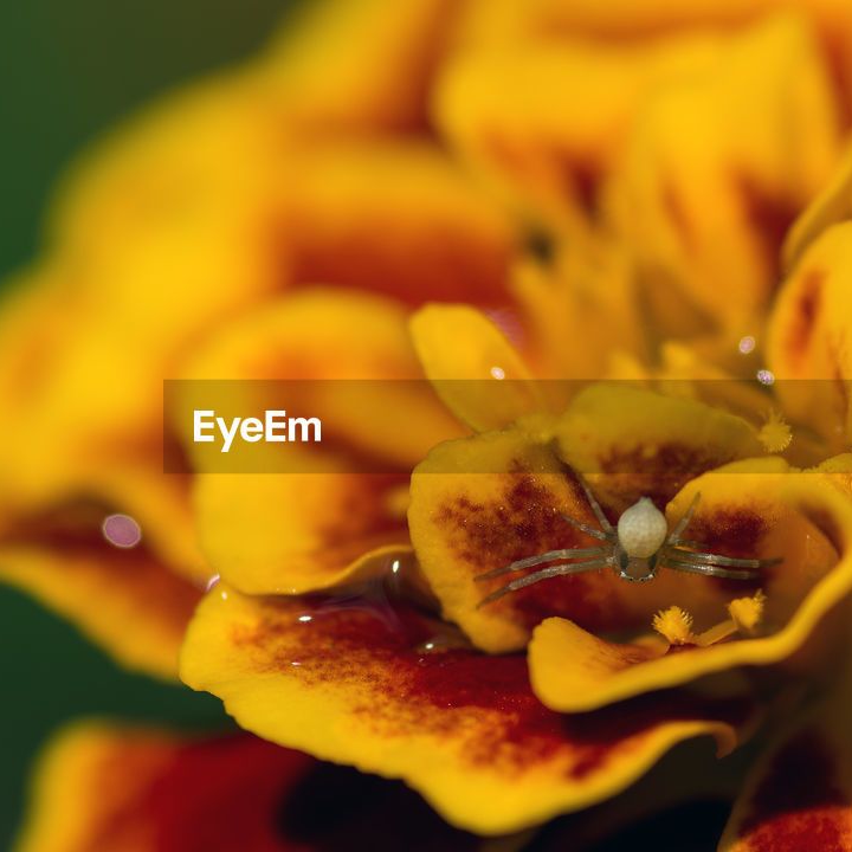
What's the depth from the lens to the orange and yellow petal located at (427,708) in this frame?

About 7.3 centimeters

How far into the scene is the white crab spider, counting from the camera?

About 7.2 centimeters

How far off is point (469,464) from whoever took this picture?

About 7.3 centimeters

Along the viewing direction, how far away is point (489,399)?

About 7.8 centimeters

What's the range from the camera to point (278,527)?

About 8.3 centimeters

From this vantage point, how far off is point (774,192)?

About 8.9 centimeters

